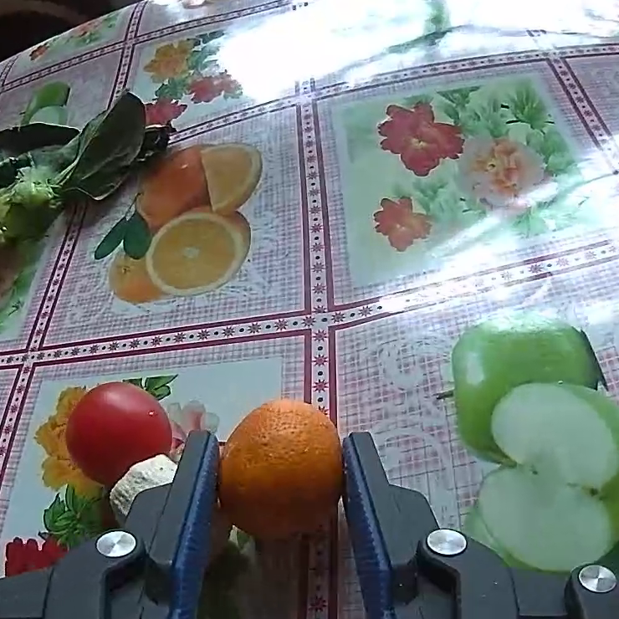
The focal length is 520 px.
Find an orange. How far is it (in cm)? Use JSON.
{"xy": [278, 487], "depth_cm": 11.0}
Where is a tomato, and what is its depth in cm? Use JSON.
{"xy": [116, 426], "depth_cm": 13.8}
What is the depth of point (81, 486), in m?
0.158
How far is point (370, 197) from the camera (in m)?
0.194
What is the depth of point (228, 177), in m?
0.227
